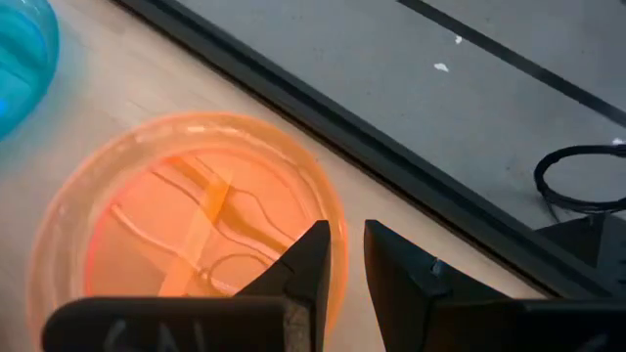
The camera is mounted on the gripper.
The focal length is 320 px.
Operator: gripper to the orange plate seen at (187, 235) move?? left right up down fwd back
Answer in a sentence.
Robot: Along the gripper's own axes, the orange plate seen at (187, 235) is offset from the fingertips by 8.1 centimetres to the left, 3.5 centimetres down and 5.6 centimetres forward.
Operator: What forward distance along the approach axis separates the fingertips from the black frame rail seen at (391, 161)? Answer in a sentence.
Robot: The along-axis distance from the fingertips to the black frame rail seen at (391, 161) works out to 7.8 centimetres.
Operator: Looking at this frame, should the TCP go left to align with the black frame rail seen at (391, 161)?
Robot: No
